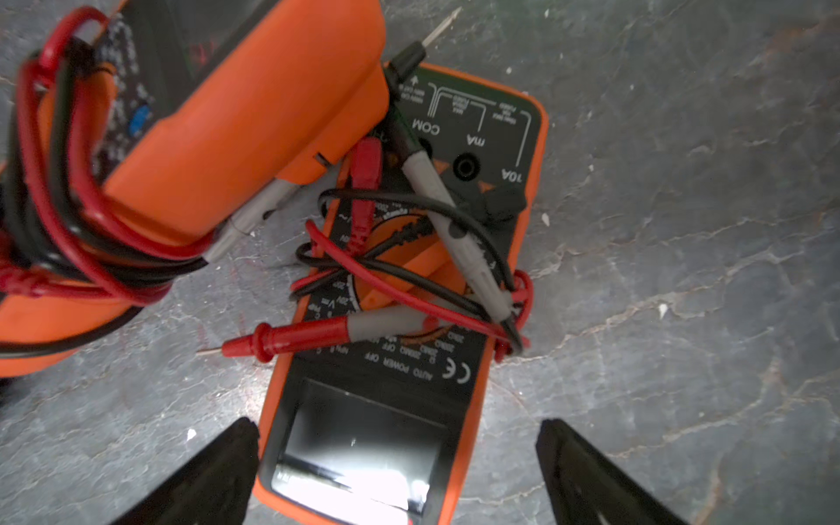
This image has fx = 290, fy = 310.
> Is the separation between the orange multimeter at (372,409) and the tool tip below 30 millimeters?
yep
